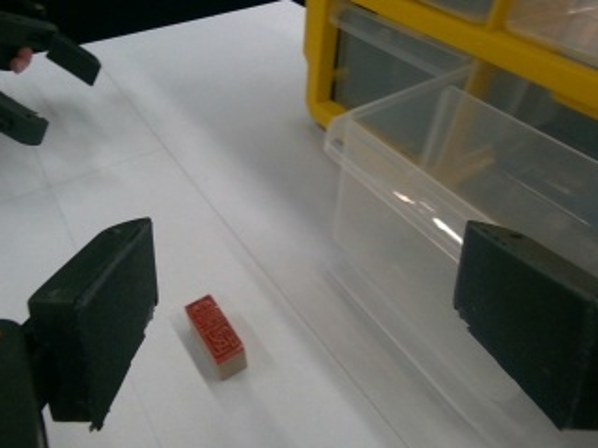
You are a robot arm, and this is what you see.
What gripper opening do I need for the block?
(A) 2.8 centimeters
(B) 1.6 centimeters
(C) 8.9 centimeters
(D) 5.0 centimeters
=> (B)
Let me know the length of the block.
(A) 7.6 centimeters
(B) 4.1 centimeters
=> (B)
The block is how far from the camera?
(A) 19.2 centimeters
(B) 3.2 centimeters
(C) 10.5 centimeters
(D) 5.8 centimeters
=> (A)
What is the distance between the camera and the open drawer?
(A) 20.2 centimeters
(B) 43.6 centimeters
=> (A)
